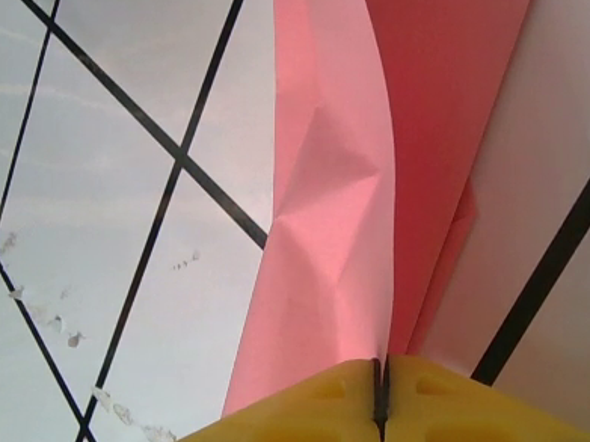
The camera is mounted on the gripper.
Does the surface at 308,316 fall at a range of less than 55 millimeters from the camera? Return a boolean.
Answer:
false
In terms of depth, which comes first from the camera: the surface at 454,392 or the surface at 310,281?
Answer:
the surface at 454,392
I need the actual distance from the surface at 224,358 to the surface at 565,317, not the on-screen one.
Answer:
roughly 89 millimeters
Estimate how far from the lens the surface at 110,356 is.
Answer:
roughly 195 millimeters
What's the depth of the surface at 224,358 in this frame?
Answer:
roughly 154 millimeters
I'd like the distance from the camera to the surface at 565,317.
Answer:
roughly 91 millimeters
